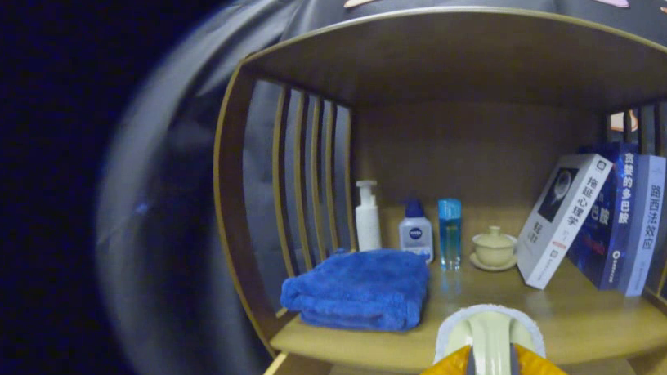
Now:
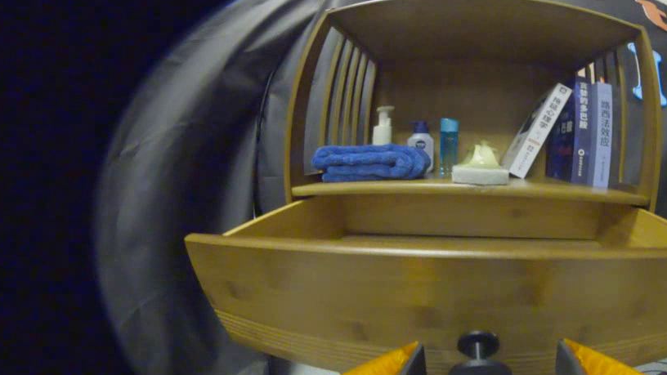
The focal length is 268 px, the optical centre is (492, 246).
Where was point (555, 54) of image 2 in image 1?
[585, 94]
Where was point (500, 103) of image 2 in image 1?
[512, 161]
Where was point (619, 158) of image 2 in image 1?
[663, 259]
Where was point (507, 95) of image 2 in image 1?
[520, 150]
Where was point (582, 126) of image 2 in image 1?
[622, 219]
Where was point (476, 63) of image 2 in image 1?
[479, 105]
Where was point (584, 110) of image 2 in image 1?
[627, 197]
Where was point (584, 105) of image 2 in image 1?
[628, 189]
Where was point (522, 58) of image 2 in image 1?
[541, 100]
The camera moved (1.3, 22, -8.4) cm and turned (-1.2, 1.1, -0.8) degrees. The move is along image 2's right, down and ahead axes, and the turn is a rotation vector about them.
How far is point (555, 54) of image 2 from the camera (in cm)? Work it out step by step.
Same point in image 1: (585, 94)
Lens distortion: too large to triangulate
Depth by eye ≈ 46.2 cm
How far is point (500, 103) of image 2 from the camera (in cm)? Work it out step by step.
Same point in image 1: (512, 161)
Lens distortion: too large to triangulate
Depth by eye ≈ 59.9 cm
